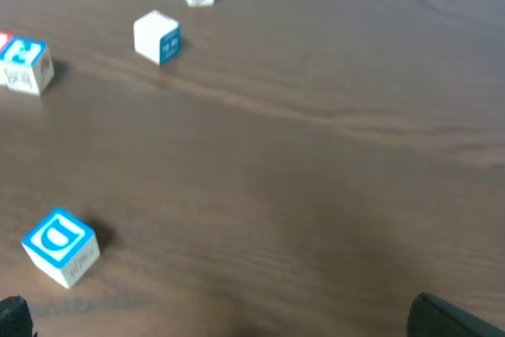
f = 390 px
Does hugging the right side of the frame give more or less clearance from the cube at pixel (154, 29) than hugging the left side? more
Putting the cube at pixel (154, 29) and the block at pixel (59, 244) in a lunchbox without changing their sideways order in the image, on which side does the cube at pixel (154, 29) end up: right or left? right
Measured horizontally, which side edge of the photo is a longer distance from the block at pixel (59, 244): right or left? right
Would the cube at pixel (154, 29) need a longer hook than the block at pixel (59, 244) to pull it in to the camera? yes
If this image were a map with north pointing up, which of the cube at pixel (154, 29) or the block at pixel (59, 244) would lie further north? the cube
